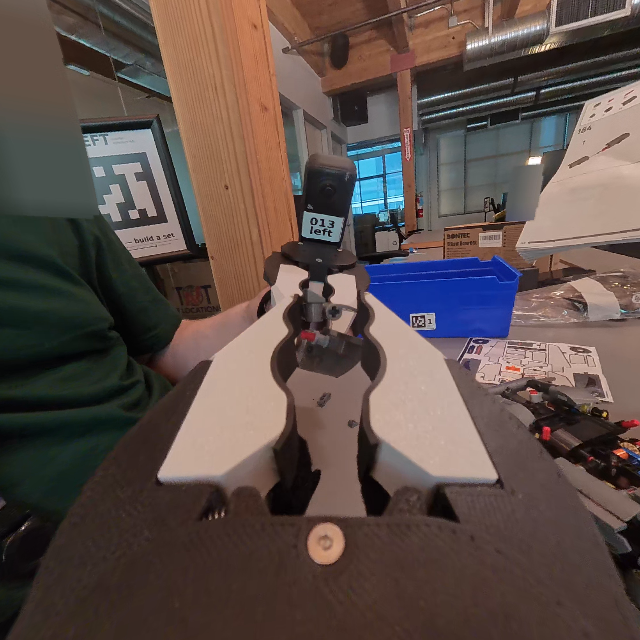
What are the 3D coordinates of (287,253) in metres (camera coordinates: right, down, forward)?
(-0.028, -0.060, 0.290)

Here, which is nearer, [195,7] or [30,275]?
[30,275]

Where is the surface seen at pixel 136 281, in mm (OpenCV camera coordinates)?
(-226, -46, 398)

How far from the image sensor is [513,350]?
0.44 m

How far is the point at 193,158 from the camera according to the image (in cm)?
70.2

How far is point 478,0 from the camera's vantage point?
3759mm

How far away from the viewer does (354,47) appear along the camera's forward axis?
4.47 meters

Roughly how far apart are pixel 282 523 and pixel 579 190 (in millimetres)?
403

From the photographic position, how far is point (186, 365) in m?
0.43

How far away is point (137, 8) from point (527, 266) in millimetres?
2810

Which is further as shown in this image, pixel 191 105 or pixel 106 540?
pixel 191 105

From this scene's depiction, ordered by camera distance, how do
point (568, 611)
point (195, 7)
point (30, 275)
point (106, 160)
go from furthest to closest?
point (106, 160)
point (195, 7)
point (30, 275)
point (568, 611)

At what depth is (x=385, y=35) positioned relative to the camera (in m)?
4.19

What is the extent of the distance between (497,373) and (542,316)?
0.664 feet

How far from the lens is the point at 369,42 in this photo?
4.38 metres

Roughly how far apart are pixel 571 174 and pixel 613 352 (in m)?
0.24

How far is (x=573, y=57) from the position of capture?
405.1 cm

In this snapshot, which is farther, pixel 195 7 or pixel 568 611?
pixel 195 7

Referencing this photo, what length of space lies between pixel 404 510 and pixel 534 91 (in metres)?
6.84

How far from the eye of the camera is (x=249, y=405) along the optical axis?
0.08 meters

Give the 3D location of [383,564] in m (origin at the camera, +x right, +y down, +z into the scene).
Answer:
(0.010, 0.037, 0.046)

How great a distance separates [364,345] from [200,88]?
0.76 m

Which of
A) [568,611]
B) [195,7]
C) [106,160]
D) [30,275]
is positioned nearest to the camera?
[568,611]
